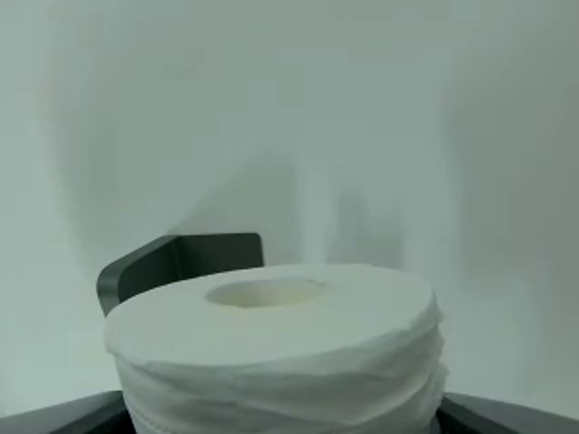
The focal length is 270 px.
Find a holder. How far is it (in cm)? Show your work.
Pixel: (174, 264)
Edge pixels: (96, 287), (259, 236)
Size in the image = sqrt((259 - 96)^2 + (287 - 236)^2) = 171 px
Physical size: about 12.5 cm
Depth = focal length * physical size / size in the image = 270 * 12.5 / 171 = 19.7 cm
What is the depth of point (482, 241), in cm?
19.2
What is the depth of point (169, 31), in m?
0.159
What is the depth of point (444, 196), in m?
0.184
